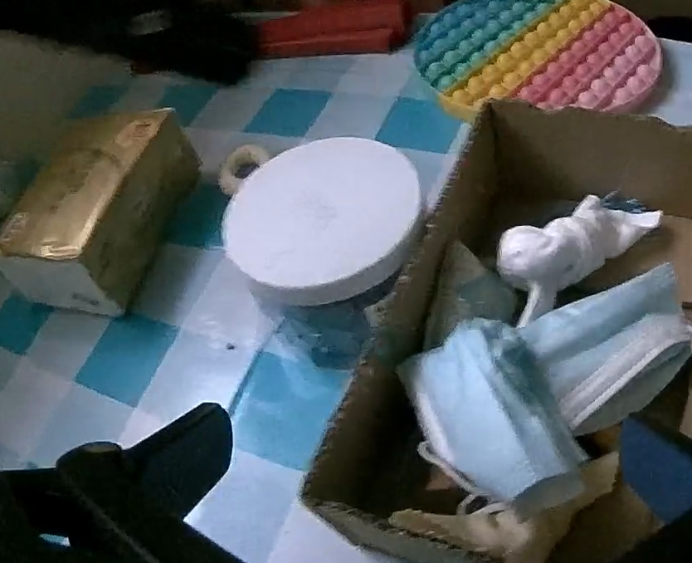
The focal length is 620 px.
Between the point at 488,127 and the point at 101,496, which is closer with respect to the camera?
the point at 101,496

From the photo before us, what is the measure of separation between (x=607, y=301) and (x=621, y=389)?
0.040 meters

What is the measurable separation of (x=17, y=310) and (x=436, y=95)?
1.098 ft

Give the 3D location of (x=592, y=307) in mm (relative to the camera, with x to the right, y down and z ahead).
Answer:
(103, 11, 245)

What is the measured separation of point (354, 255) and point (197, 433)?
153 millimetres

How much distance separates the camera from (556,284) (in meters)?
0.275

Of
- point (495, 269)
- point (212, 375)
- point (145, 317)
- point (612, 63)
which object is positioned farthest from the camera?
point (612, 63)

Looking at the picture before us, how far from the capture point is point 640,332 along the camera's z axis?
0.777 ft

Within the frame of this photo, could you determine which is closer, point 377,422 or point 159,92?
point 377,422

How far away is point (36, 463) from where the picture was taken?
0.318m

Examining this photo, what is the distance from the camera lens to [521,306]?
0.291 m

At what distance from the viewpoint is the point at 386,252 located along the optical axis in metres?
0.262

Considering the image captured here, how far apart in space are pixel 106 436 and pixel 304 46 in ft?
1.141

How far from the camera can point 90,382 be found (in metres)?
0.344

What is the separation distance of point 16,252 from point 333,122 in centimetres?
23.7

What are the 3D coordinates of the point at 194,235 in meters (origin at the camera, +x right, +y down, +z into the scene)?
(-0.100, -0.030, 0.397)

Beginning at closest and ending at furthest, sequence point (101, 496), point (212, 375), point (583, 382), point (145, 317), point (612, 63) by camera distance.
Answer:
1. point (101, 496)
2. point (583, 382)
3. point (212, 375)
4. point (145, 317)
5. point (612, 63)

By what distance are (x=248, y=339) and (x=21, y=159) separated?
33.3cm

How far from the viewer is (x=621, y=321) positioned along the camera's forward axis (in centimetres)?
24.2

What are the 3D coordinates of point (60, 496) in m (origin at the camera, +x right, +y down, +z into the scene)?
(-0.047, 0.034, 0.088)

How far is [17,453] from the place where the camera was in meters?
0.324

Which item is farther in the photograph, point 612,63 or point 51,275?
point 612,63

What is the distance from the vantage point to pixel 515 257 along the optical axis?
0.896 ft
